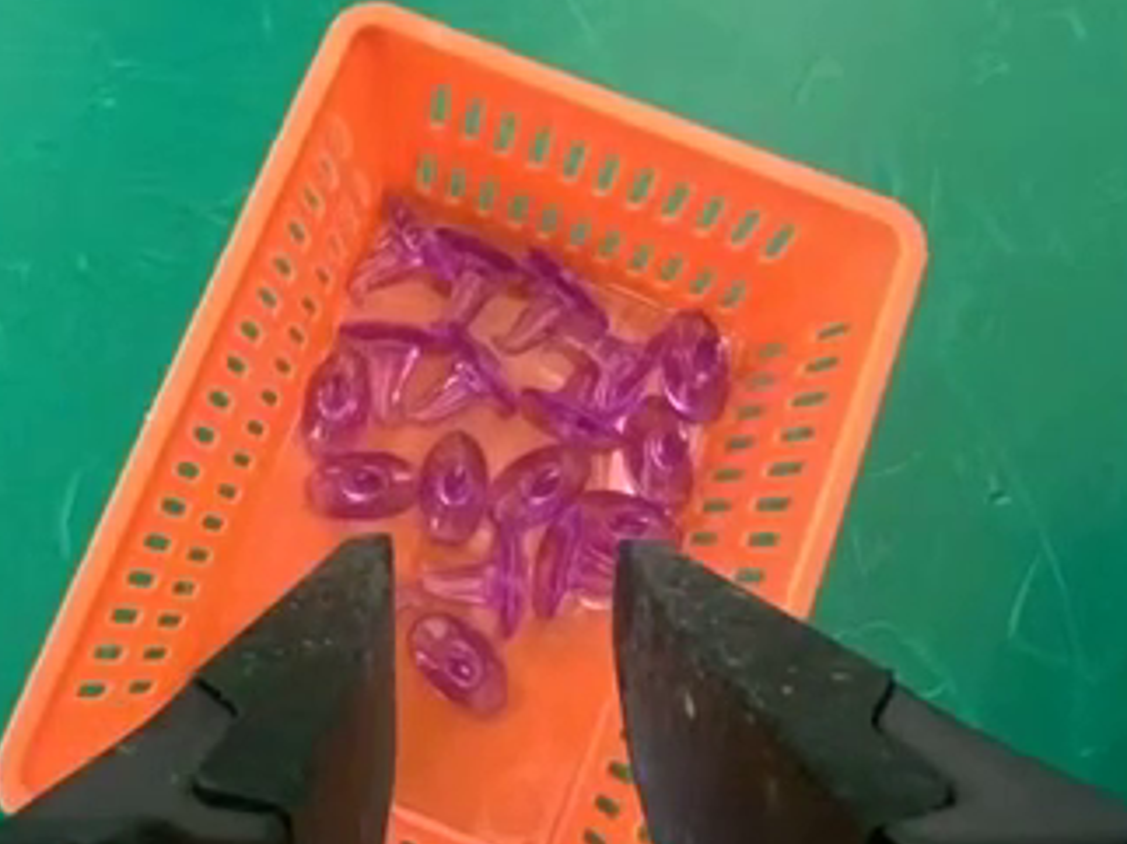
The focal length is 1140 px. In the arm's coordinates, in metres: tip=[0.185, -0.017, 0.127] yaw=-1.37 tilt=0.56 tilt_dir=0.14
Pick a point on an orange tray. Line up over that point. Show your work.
Orange tray: pixel (694, 222)
Going straight down, the gripper lands at: (432, 609)
Error right in the image ≈ 0.050 m
Error up in the image ≈ 0.074 m
Image right, in the arm's axes = (cos(yaw), sin(yaw)) = (cos(-1.37), sin(-1.37)) = (0.199, -0.980)
Image up, in the arm's axes = (-sin(yaw), cos(yaw)) = (0.980, 0.199)
Move = error right * image right + error up * image up = 0.050 * (0.199, -0.980) + 0.074 * (0.980, 0.199) = (0.082, -0.034) m
New position = tip + move = (0.185, -0.017) + (0.082, -0.034) = (0.267, -0.051) m
Distance to move = sqrt(0.082^2 + (-0.034)^2) = 0.089 m
Lined up already (within 0.02 m)? 0.089 >= 0.02, so no
